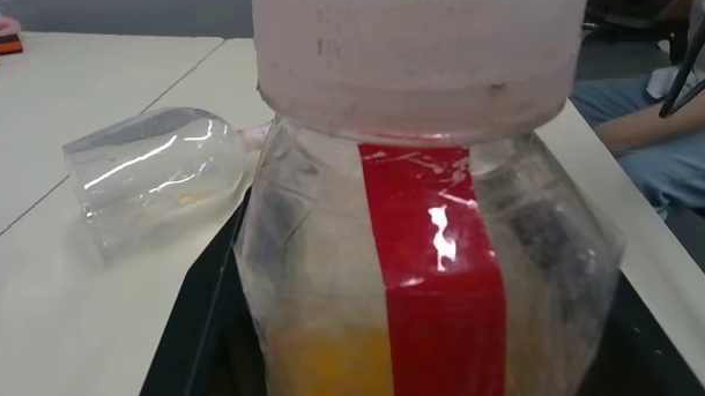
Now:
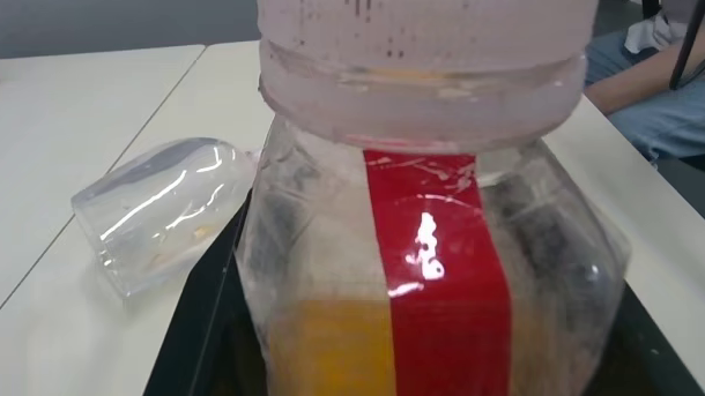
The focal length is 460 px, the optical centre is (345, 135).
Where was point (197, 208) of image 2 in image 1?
[184, 176]
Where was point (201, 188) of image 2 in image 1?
[189, 157]
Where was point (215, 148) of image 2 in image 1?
[209, 122]
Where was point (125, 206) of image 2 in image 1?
[114, 162]
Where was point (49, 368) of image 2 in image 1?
[20, 306]
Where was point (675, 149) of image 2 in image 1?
[688, 198]
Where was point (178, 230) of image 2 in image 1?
[163, 194]
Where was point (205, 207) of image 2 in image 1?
[192, 176]
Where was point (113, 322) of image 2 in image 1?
[88, 273]
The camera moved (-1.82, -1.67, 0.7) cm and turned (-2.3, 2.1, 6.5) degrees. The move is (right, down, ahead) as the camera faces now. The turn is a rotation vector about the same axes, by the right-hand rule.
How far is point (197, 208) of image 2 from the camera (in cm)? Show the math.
Match in image 1: (184, 176)
Lens distortion: small
With the camera's turn undone = (184, 176) rotated by (2.3, -2.1, -6.5) degrees = (170, 177)
Disparity in y = 177 - 208 = -31 px
Pixels from centre = 177 - 135 = 42 px
Depth = (focal length * move down - pixels from centre * move ahead) / disparity = (460 * (-1.67) - 42 * 0.7) / (-31) = (-768.2 - 29.4) / (-31) = -797.6 / (-31) = 25.7 cm
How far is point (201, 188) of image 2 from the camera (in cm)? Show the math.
Match in image 1: (189, 157)
Lens distortion: small
With the camera's turn undone = (189, 157) rotated by (2.3, -2.1, -6.5) degrees = (173, 157)
Disparity in y = 157 - 188 = -31 px
Pixels from centre = 157 - 135 = 22 px
Depth = (focal length * move down - pixels from centre * move ahead) / disparity = (460 * (-1.67) - 22 * 0.7) / (-31) = (-768.2 - 15.4) / (-31) = -783.6 / (-31) = 25.3 cm
